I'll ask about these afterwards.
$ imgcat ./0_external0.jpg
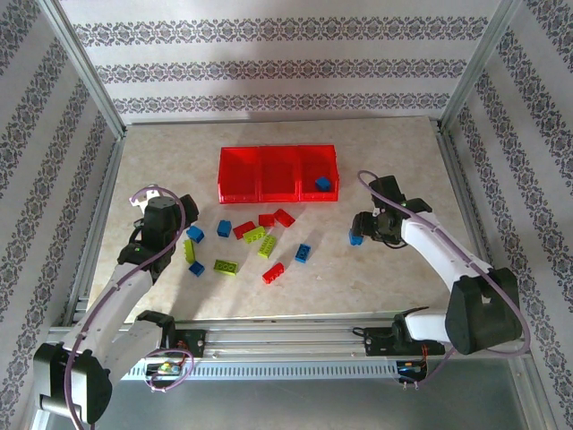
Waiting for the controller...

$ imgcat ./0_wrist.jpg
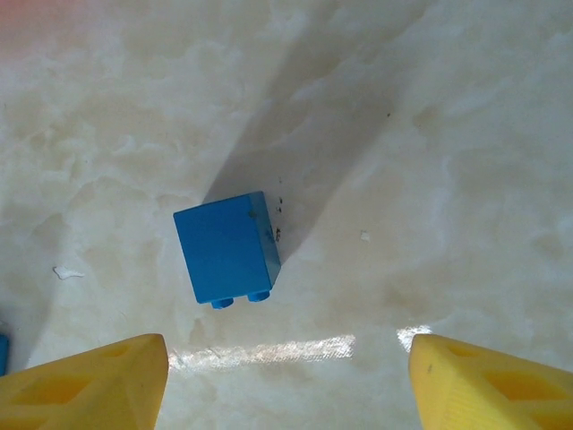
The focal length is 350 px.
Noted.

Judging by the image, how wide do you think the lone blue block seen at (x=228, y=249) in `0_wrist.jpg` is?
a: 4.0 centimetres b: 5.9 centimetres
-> a: 4.0 centimetres
